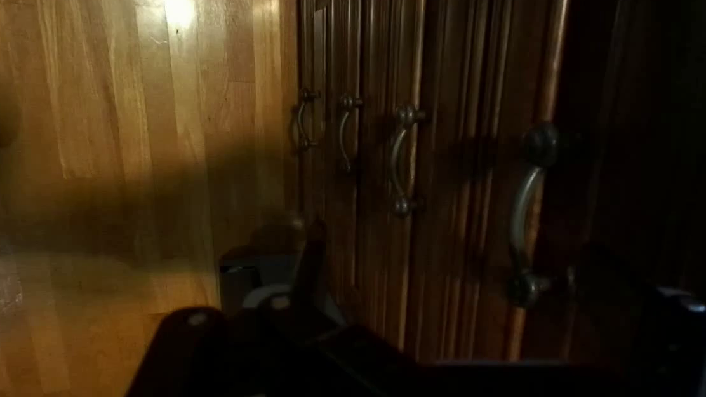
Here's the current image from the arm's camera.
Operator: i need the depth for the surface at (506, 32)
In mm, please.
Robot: Roughly 270 mm.
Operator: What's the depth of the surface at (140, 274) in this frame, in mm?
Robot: Roughly 959 mm.
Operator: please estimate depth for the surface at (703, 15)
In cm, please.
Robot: Roughly 16.1 cm.
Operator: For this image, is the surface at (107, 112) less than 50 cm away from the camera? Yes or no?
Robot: No.
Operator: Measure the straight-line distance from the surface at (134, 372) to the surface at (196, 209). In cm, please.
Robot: Roughly 39.2 cm.
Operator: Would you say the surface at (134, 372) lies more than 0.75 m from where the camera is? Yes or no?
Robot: Yes.
